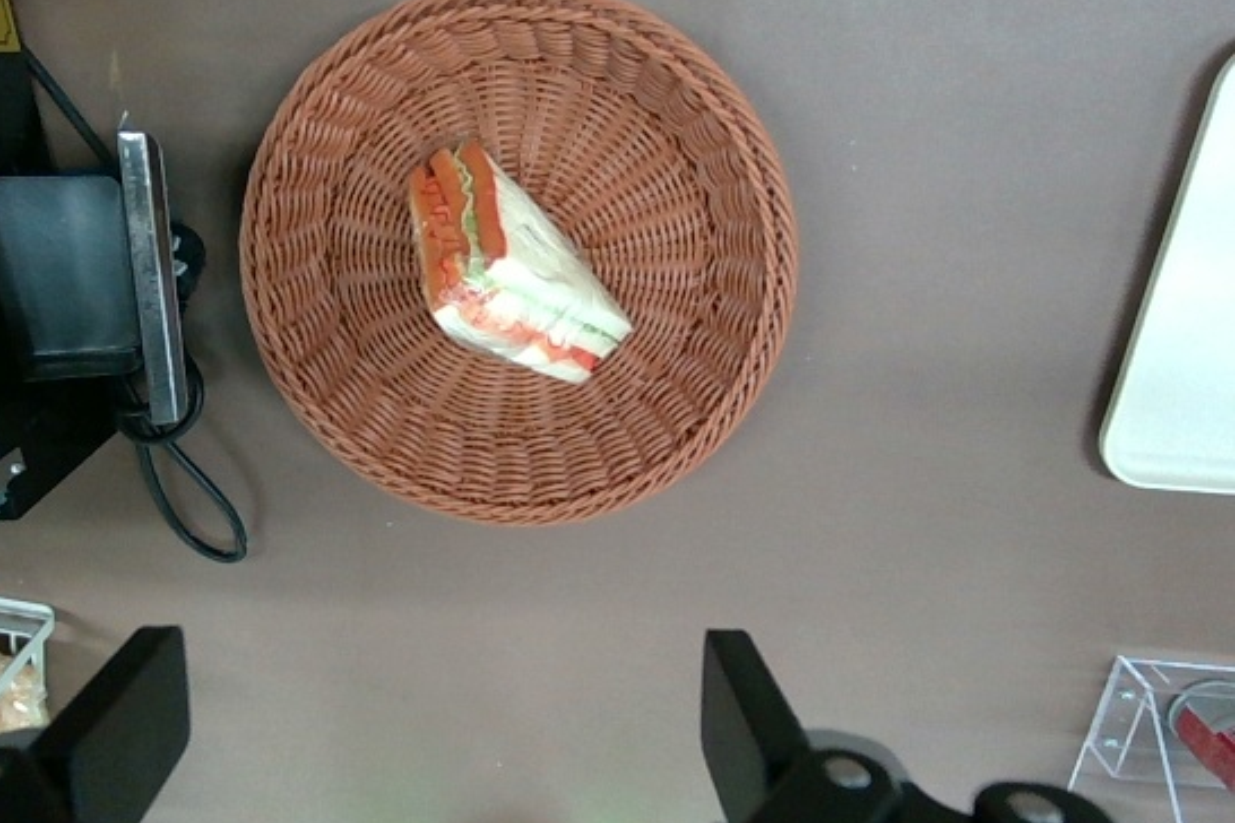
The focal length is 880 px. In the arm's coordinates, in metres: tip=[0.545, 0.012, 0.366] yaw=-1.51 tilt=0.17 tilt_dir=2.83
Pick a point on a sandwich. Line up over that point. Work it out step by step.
Sandwich: pixel (505, 272)
Going straight down, the gripper lands at: (520, 304)
Offset right in the image ≈ -0.006 m
Offset up in the image ≈ 0.016 m
Image right, in the arm's axes = (cos(yaw), sin(yaw)) = (cos(-1.51), sin(-1.51)) = (0.061, -0.998)
Image up, in the arm's axes = (-sin(yaw), cos(yaw)) = (0.998, 0.061)
Move = offset right × image right + offset up × image up = -0.006 × (0.061, -0.998) + 0.016 × (0.998, 0.061) = (0.016, 0.007) m
Goal = tip + move = (0.545, 0.012) + (0.016, 0.007) = (0.561, 0.019) m
Distance to move = √(0.016² + 0.007²) = 0.017 m
Lined up already (within 0.02 m)? 0.017 < 0.02, so yes
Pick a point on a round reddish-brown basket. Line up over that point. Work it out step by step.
Round reddish-brown basket: pixel (691, 394)
Going straight down, the gripper lands at: (520, 304)
Offset right in the image ≈ 0.093 m
Offset up in the image ≈ -0.077 m
Image right, in the arm's axes = (cos(yaw), sin(yaw)) = (cos(-1.51), sin(-1.51)) = (0.061, -0.998)
Image up, in the arm's axes = (-sin(yaw), cos(yaw)) = (0.998, 0.061)
Move = offset right × image right + offset up × image up = 0.093 × (0.061, -0.998) + (-0.077) × (0.998, 0.061) = (-0.071, -0.098) m
Goal = tip + move = (0.545, 0.012) + (-0.071, -0.098) = (0.474, -0.086) m
Distance to move = √((-0.071)² + (-0.098)²) = 0.121 m
Lined up already (within 0.02 m)? 0.121 ≥ 0.02, so no
